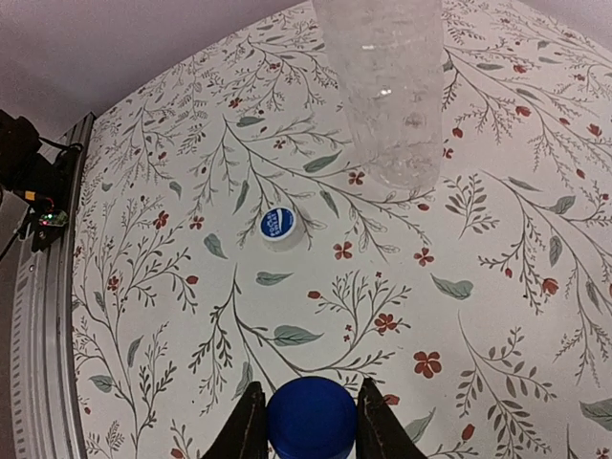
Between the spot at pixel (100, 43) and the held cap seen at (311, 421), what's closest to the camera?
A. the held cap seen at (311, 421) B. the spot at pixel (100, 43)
A
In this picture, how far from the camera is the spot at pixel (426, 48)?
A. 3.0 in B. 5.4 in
B
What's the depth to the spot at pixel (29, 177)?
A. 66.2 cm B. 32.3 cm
B
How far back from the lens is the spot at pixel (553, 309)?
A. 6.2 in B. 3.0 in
A
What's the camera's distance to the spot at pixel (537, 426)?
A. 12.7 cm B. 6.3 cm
A
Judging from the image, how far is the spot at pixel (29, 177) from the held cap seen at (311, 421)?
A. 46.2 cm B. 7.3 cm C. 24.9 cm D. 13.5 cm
A
